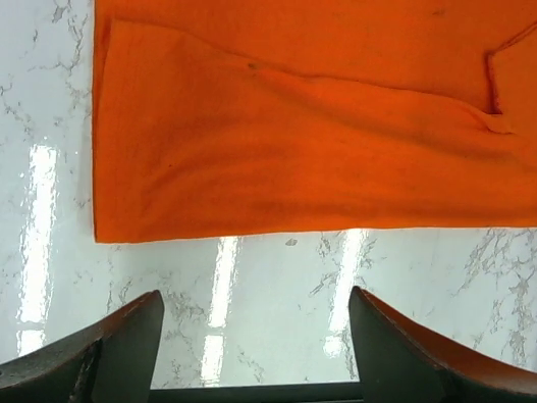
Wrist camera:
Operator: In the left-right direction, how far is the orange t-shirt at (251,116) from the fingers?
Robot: 0.4 cm to the left
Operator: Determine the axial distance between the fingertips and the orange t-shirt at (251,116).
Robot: roughly 20.1 cm
